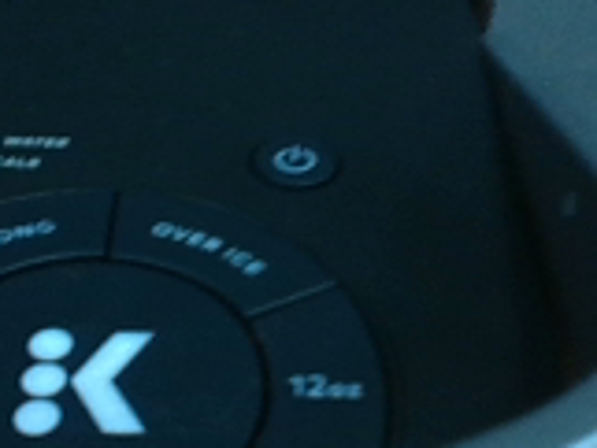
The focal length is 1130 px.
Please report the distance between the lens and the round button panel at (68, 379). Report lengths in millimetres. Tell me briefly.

In this image, the depth of the round button panel at (68, 379) is roughly 134 millimetres.

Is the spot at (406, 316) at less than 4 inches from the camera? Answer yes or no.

no

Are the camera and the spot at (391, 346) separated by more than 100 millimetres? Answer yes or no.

yes

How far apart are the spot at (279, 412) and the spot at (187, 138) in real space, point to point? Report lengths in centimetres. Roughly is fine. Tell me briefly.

The spot at (279, 412) and the spot at (187, 138) are 5 centimetres apart.

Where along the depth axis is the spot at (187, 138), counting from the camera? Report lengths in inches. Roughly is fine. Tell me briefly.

The spot at (187, 138) lies at roughly 6 inches from the camera.

